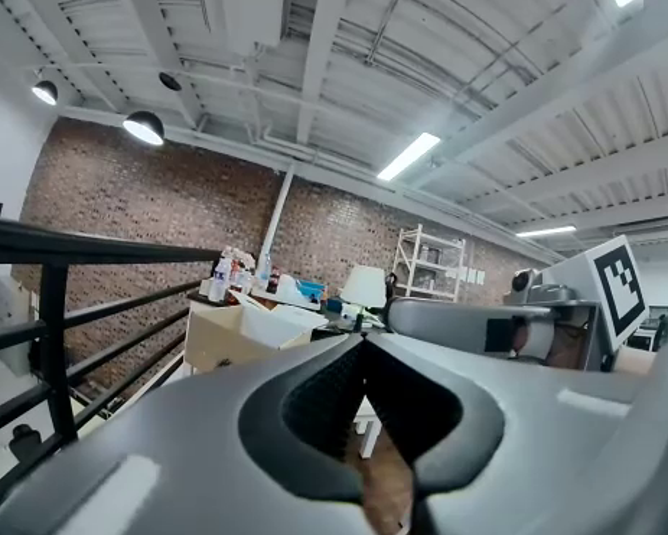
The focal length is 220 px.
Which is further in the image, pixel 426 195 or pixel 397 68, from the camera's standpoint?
pixel 426 195

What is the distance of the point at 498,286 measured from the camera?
4468mm

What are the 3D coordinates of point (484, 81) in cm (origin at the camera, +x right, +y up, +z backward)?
(138.7, 170.8, -129.1)

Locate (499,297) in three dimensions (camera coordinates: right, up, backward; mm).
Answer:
(3984, -878, -4488)

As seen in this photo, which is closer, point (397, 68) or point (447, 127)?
point (397, 68)

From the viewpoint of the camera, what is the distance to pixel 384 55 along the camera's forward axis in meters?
1.40

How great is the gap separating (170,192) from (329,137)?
9.032 feet

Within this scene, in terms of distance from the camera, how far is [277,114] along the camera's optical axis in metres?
2.72

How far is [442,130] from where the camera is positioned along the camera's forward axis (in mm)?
2209

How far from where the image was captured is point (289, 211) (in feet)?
11.29

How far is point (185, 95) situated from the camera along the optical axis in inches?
89.63

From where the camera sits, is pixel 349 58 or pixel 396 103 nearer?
pixel 349 58

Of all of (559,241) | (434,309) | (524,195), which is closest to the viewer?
(434,309)

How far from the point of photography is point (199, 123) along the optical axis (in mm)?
3002

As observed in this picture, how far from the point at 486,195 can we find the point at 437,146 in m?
1.80

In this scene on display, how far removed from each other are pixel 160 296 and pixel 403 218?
3.78 metres

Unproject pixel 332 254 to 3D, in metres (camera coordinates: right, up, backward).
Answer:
(-0.026, 0.213, -3.624)

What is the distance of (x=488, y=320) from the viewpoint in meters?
0.10

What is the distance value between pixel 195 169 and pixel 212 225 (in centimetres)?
101.8

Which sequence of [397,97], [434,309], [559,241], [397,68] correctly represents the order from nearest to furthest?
[434,309], [397,68], [397,97], [559,241]

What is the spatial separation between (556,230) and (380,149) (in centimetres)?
339.2

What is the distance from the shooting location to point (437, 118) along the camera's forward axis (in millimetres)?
2034

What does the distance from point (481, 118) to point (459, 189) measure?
6.767ft
